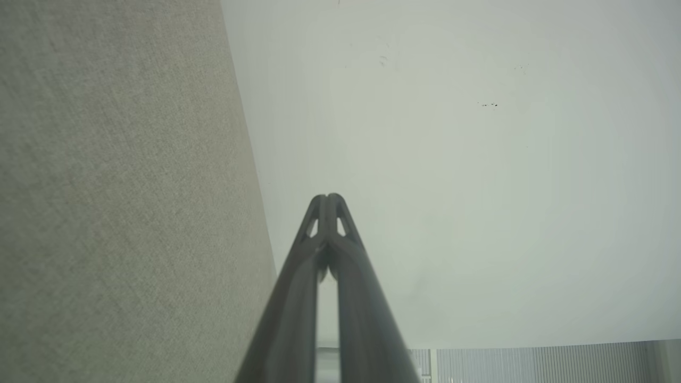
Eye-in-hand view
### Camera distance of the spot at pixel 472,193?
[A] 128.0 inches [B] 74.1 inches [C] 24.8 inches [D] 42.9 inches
[C] 24.8 inches

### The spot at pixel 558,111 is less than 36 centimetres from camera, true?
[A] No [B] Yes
[A] No

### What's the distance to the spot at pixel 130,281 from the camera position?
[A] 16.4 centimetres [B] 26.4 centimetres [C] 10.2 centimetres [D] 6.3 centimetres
[A] 16.4 centimetres

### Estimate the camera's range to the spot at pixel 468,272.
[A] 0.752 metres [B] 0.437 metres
[A] 0.752 metres

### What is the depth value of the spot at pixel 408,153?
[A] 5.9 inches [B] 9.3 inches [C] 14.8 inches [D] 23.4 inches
[D] 23.4 inches

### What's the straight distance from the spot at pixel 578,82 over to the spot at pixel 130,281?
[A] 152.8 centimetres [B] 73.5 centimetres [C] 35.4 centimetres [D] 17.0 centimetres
[B] 73.5 centimetres

